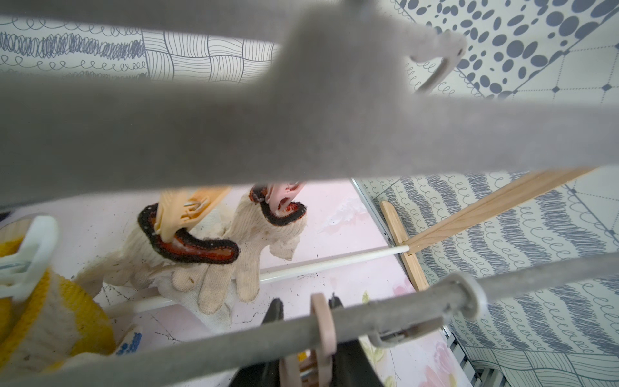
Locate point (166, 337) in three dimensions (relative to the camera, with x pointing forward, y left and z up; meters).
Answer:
(0.257, 0.165, -0.165)

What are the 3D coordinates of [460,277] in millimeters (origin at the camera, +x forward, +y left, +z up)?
(76, -54, -29)

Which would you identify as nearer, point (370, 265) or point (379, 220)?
point (370, 265)

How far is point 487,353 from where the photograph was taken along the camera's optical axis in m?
0.436

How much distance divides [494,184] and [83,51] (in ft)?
2.194

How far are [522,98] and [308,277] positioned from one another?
404 millimetres

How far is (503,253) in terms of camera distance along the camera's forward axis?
0.372 metres

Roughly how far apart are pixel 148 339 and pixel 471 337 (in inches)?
22.92

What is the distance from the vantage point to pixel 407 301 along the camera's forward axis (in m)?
0.070

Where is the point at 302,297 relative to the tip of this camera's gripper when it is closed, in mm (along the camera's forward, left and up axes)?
(246, 5, -110)

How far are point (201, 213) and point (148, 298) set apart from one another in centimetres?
20.4

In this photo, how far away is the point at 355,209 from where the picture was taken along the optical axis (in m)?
0.473

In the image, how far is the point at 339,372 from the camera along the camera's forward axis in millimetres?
62

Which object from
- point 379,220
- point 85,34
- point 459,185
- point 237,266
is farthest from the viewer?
point 379,220

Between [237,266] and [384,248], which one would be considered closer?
[237,266]

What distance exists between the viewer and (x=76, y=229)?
27.0 cm

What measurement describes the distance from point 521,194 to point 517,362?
33.2 cm

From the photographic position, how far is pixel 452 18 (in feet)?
1.160

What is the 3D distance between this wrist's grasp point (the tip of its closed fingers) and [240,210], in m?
0.092

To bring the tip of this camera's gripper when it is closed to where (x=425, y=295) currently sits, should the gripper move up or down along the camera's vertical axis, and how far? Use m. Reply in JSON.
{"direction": "up", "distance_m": 0.017}

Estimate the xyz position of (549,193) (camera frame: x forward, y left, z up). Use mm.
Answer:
(312, -351, -7)

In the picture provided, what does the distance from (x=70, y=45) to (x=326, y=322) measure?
478mm

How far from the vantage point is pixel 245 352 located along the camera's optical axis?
0.061 m

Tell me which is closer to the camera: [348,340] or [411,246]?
[348,340]

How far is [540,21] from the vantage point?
0.282 meters

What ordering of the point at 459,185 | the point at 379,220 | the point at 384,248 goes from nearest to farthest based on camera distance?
the point at 459,185 → the point at 384,248 → the point at 379,220

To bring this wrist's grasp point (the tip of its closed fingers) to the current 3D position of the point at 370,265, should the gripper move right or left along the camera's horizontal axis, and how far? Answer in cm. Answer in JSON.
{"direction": "right", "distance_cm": 12.6}
